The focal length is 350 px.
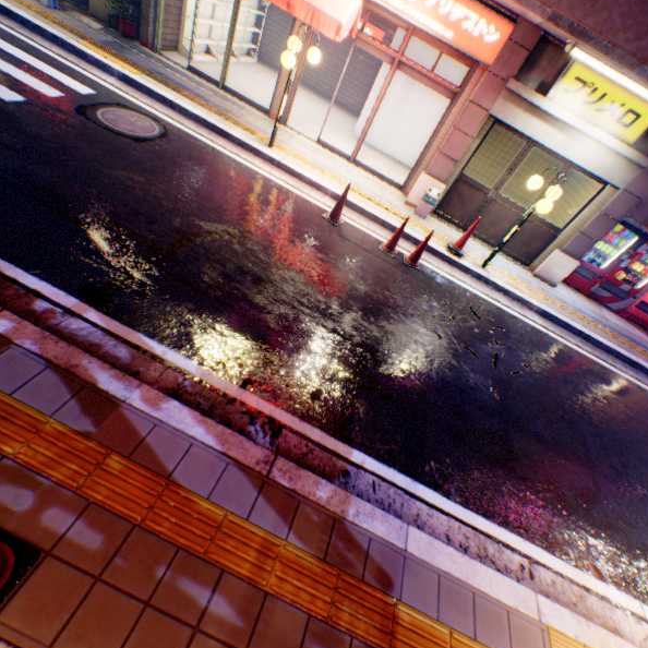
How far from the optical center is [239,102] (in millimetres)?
9609

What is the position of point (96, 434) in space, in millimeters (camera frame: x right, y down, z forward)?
(-1771, 861, 2787)

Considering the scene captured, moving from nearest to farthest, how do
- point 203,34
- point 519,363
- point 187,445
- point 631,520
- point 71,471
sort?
point 71,471 → point 187,445 → point 631,520 → point 519,363 → point 203,34

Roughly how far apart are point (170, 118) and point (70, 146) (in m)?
2.82

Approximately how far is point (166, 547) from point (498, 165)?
40.7 feet

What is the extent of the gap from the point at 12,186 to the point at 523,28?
9.14 m

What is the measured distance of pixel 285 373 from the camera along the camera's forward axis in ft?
13.7

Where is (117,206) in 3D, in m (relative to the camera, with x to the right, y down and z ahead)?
(-2.94, -1.68, 5.00)

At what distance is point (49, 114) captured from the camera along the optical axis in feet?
19.4

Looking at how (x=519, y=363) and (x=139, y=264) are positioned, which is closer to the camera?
(x=139, y=264)

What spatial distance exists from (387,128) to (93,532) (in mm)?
12494

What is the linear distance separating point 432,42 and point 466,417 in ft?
26.9

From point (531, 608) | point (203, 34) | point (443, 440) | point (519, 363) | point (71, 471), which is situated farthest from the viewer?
point (203, 34)

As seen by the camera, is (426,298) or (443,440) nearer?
(443,440)

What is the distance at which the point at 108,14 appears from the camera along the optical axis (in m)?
9.54

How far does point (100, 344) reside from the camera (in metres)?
3.51

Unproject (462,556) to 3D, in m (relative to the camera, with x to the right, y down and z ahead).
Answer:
(1.28, 2.15, 3.26)

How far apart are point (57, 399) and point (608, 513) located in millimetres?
6525

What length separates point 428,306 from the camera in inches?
257

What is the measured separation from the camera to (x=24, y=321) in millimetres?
3165

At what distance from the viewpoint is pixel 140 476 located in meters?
2.71

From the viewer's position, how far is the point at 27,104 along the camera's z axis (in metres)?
5.87

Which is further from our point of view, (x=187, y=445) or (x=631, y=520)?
(x=631, y=520)
